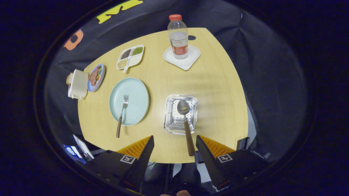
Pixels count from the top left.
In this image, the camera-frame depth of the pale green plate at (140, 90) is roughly 0.309 metres.
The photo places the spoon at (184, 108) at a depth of 0.256 metres.
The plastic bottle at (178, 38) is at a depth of 0.192 metres.
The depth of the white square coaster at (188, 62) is 0.310 metres.
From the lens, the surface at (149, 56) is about 0.349 metres away.
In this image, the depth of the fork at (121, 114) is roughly 0.285 metres.
